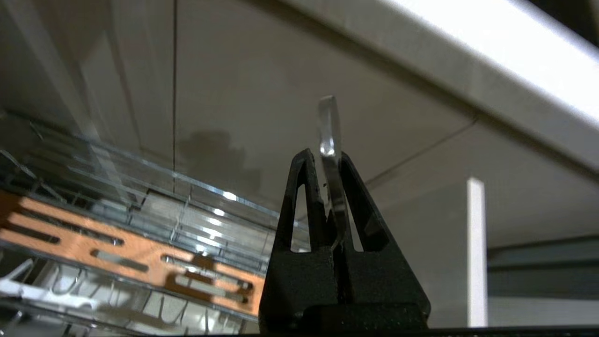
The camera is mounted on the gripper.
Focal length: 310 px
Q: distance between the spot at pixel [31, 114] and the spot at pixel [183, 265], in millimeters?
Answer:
approximately 269 mm
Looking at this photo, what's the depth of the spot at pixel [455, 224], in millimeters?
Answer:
approximately 274 mm
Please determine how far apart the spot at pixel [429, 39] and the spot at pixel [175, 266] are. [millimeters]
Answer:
approximately 370 mm
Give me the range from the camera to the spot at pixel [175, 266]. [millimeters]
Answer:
approximately 380 mm
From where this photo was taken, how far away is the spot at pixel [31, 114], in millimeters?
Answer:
approximately 380 mm
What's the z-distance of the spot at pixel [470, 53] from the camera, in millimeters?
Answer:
approximately 251 mm
